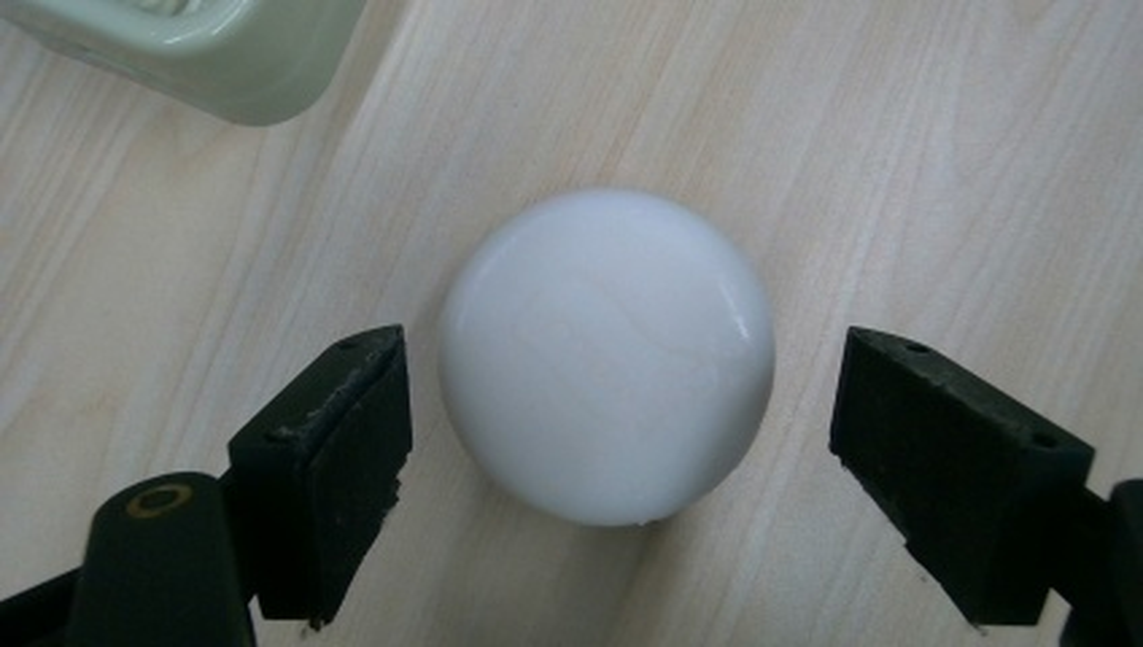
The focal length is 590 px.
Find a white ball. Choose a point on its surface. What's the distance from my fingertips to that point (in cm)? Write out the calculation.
Where the fingertips would meet: pixel (621, 362), depth: about 11.4 cm
White ball: pixel (607, 354), depth: about 10.8 cm
Forward = object depth - fingertip depth = 10.8 - 11.4 = -0.6 cm
Right of the fingertips: about -0.3 cm
Down from the fingertips: about -0.2 cm
Total distance = sqrt(forward^2 + right^2 + down^2) = sqrt((-0.6)^2 + (-0.3)^2 + (-0.2)^2) = 0.7 cm
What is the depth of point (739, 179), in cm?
14.4
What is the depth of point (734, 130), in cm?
14.4
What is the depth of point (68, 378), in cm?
14.3
